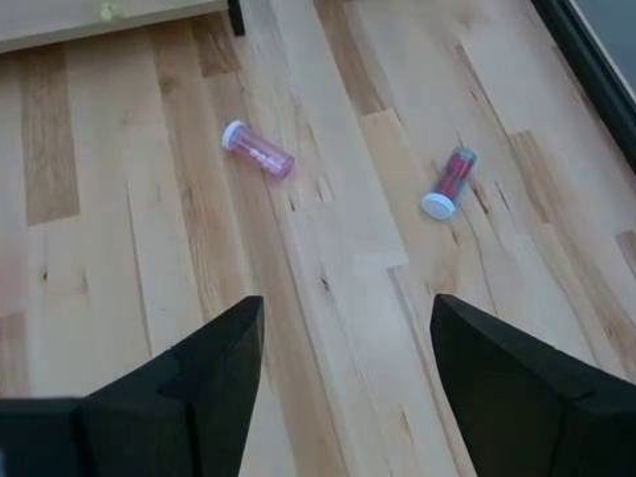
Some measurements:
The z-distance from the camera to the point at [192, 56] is 430 millimeters.
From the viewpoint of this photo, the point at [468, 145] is 399 millimeters away.
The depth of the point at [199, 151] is 392 millimeters.
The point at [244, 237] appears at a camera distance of 364 millimeters.
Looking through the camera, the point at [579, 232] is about 371 millimeters away.
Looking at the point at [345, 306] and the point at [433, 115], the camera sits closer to the point at [345, 306].
